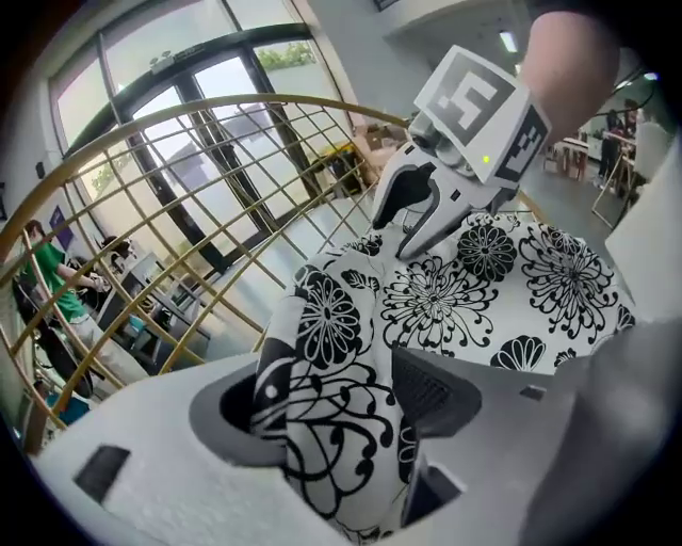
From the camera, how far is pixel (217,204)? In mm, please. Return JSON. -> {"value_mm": 1491}
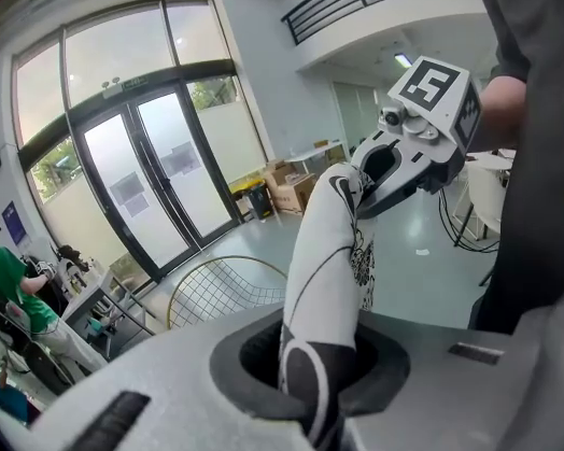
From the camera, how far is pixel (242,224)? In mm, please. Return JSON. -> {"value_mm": 2785}
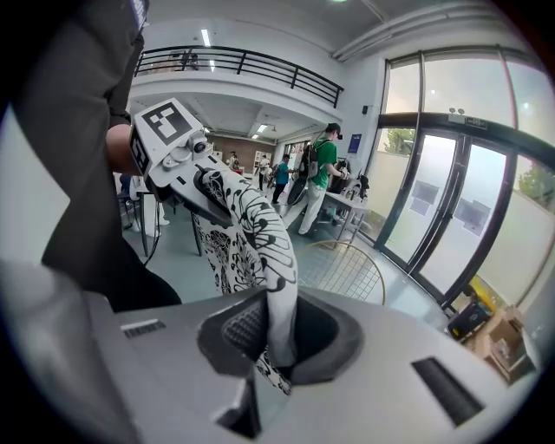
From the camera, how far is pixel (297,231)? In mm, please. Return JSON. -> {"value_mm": 2399}
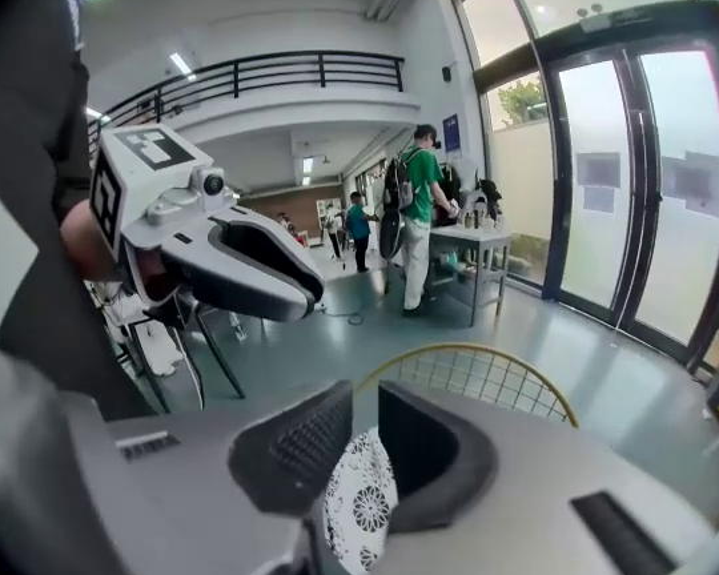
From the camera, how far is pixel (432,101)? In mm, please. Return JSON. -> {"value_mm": 2192}
